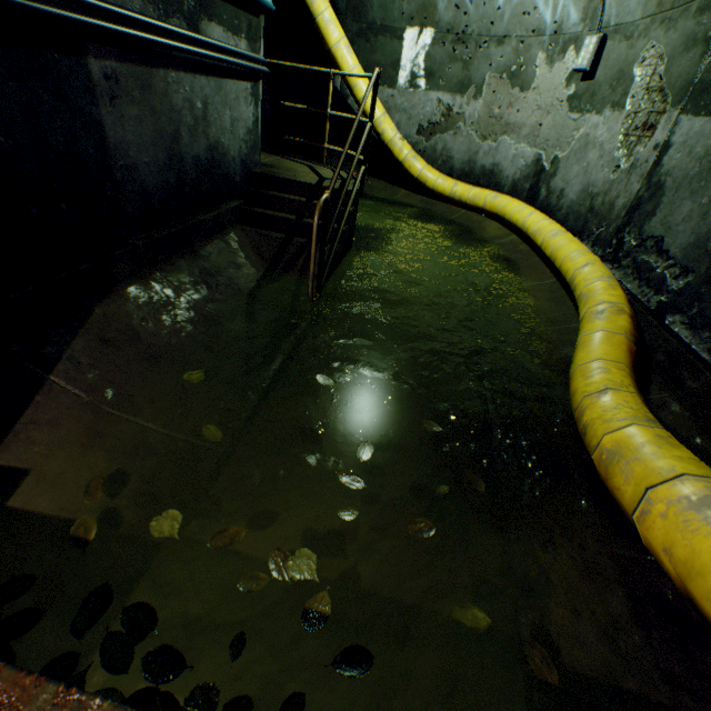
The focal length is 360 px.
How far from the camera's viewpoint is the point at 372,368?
3182 mm

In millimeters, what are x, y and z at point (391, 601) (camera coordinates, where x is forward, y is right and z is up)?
(1693, 172, -1172)

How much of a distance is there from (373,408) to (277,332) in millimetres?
1120

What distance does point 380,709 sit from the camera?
1.38 metres

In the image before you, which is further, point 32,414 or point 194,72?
point 194,72

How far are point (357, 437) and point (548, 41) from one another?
7285mm

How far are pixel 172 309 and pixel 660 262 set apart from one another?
4.47m

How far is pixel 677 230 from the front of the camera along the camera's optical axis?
3289 mm

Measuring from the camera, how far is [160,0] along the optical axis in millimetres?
2627

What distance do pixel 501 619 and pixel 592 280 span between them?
10.9 feet

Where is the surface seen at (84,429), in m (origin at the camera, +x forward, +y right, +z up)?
(1.97, -1.50, -0.41)

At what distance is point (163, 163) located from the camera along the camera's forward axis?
3.08 m

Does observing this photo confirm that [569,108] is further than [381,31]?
No

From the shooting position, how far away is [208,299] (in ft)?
10.5

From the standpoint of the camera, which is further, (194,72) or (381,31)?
(381,31)

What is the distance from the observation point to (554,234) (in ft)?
16.4

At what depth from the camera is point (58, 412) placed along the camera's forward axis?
1.96 meters

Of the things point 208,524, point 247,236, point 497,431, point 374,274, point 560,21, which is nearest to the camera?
point 208,524

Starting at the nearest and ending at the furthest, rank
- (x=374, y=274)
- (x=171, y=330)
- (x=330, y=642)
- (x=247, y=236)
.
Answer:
(x=330, y=642)
(x=171, y=330)
(x=247, y=236)
(x=374, y=274)

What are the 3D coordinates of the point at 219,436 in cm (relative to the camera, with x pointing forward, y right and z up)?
(201, -77, -46)

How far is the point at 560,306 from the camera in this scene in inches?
165

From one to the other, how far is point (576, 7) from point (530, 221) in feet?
9.96

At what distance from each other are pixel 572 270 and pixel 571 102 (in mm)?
3485
